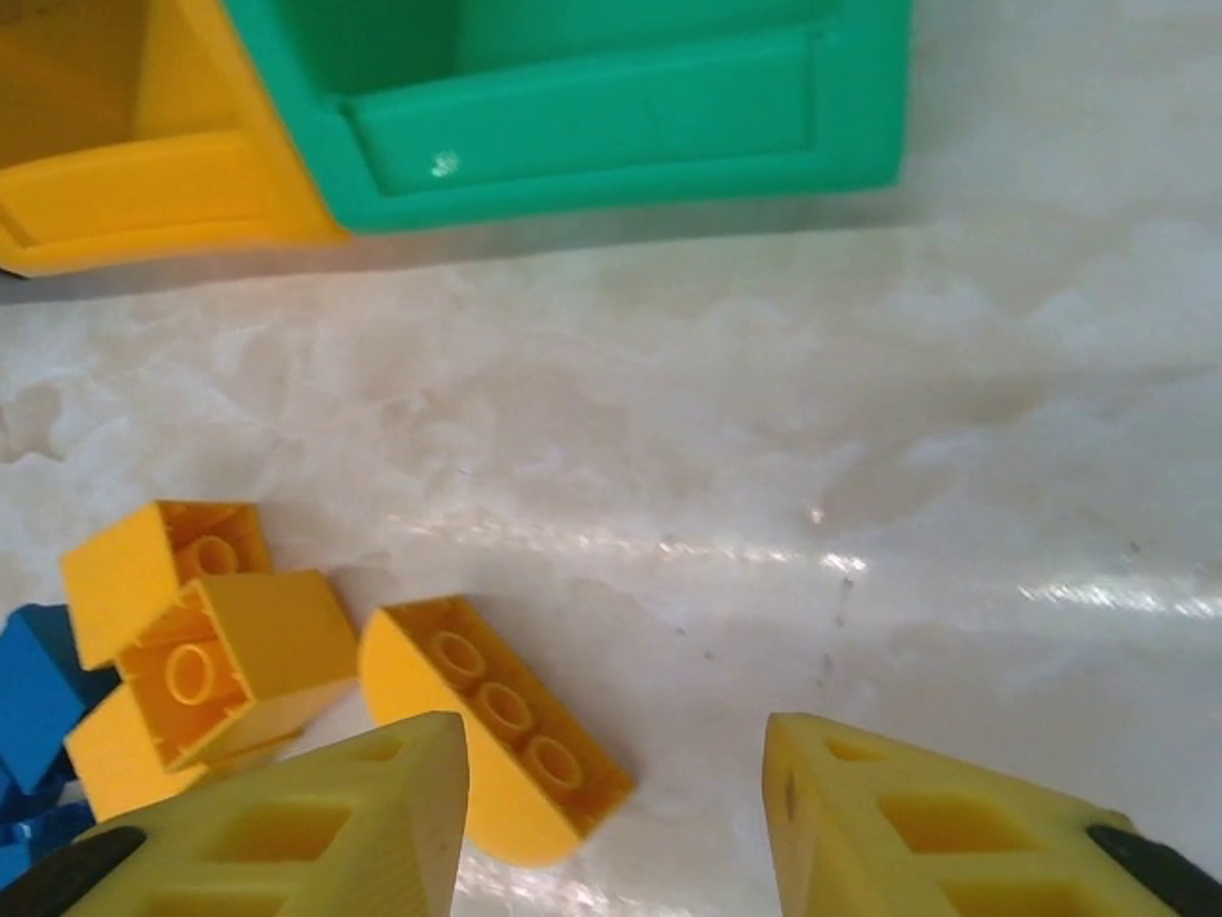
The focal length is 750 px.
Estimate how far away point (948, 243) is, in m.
0.155
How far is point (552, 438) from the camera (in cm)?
18.3
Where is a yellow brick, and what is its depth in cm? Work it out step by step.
Pixel: (545, 782)
Endpoints: (374, 617), (581, 841)
Apparent span = sqrt((581 - 374)^2 + (841 - 617)^2) = 305 px
Real span ≈ 6.2 cm
Depth = focal length * real span / apparent span = 750 * 6.2 / 305 = 15.2 cm
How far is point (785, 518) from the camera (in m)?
0.162
